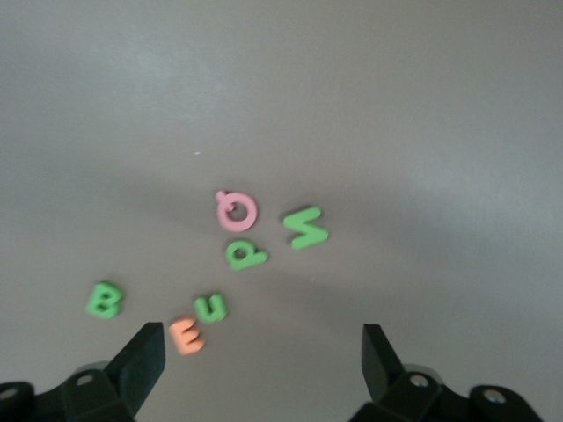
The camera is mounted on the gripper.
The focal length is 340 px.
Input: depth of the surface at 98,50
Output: 26.7 cm
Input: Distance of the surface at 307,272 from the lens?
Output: 30.4 cm
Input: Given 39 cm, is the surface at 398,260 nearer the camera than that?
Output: Yes
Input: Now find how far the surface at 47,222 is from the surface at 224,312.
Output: 17.4 cm
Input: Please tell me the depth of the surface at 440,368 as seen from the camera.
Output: 32.4 cm
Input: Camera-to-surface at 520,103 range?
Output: 27.3 cm
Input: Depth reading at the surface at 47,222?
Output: 29.6 cm
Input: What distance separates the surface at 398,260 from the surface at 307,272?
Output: 8.2 cm
